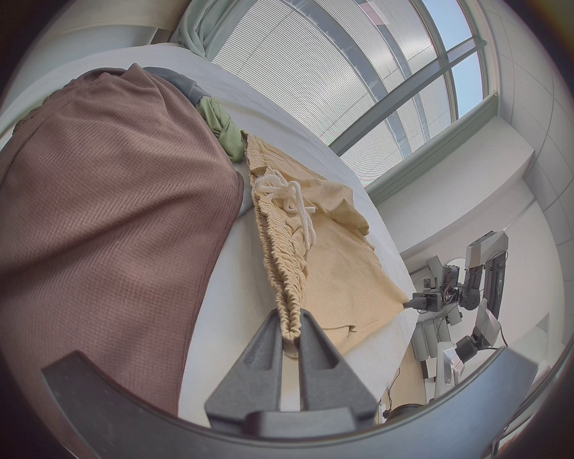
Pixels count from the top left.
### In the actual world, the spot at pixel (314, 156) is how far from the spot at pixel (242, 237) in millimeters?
545

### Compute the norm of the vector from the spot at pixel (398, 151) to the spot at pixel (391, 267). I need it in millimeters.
1639

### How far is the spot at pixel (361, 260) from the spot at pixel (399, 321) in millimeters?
330

